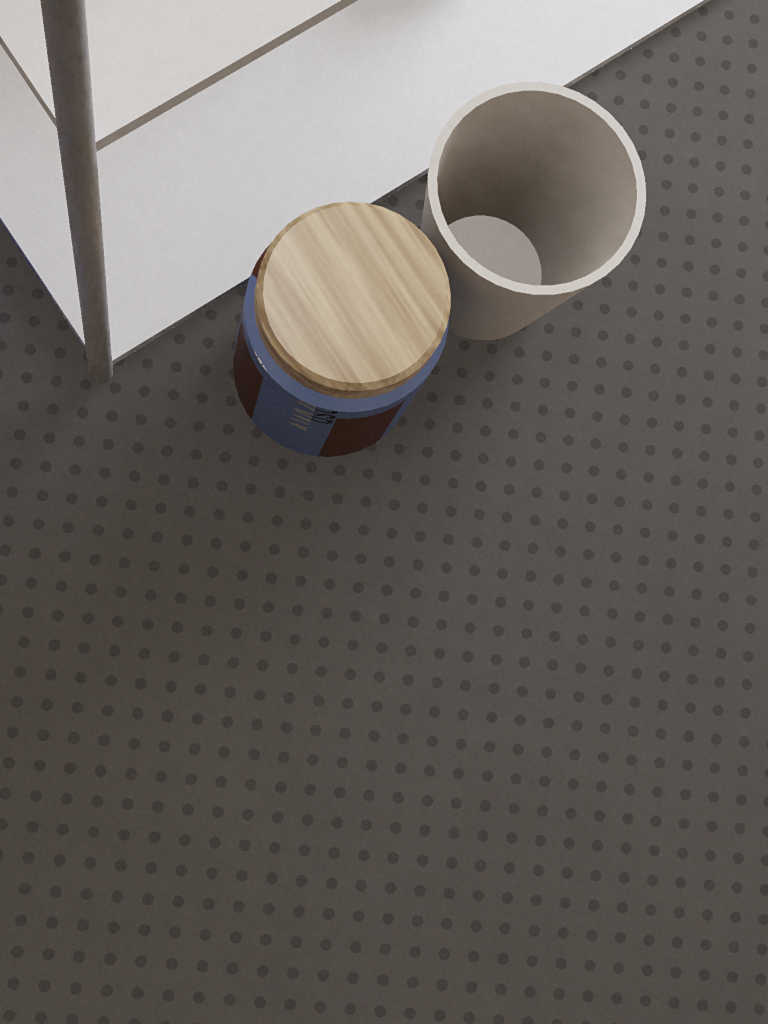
The jar @ x=340, y=328 is at a depth of 53.6 cm.
Weighing the cup @ x=529, y=203 against the spot at x=178, y=81 for camera distance, the nearer is the spot at x=178, y=81.
The image puts the spot at x=255, y=601 at a depth of 61.8 cm.
